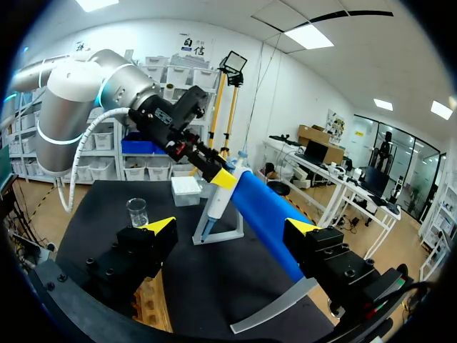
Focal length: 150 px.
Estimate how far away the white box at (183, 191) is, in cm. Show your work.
Physical size ~ 11.0 cm
Opposite edges: (172, 192), (201, 190)
Size in pixels = sqrt((201 - 172)**2 + (192 - 190)**2) = 29 px
Distance from the camera = focal length * physical size / size in pixels = 150 * 11.0 / 29 = 56.9 cm
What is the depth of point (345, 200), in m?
1.238
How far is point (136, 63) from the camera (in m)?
1.408
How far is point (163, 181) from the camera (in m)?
0.694
